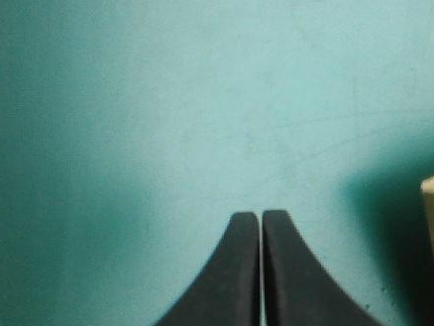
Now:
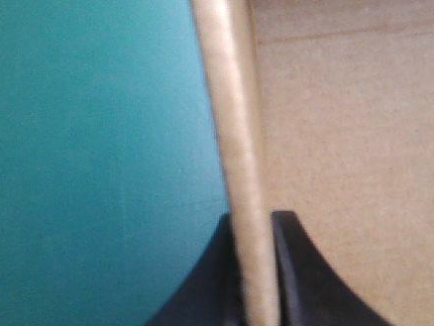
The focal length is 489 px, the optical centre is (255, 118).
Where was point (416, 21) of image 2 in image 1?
out of view
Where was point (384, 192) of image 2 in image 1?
out of view
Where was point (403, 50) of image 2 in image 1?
out of view
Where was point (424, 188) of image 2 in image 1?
out of view
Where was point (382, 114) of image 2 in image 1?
out of view
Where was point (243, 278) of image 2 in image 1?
on the gripper
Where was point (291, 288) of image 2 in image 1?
on the gripper
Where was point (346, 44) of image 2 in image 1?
out of view
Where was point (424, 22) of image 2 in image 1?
out of view
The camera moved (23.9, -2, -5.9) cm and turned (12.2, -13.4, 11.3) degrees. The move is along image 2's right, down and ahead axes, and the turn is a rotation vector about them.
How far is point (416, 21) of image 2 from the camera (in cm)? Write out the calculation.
In image 1: out of view, so can't triangulate
Depth ≈ 17.8 cm
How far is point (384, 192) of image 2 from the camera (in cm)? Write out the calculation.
In image 1: out of view, so can't triangulate
Depth ≈ 17.9 cm
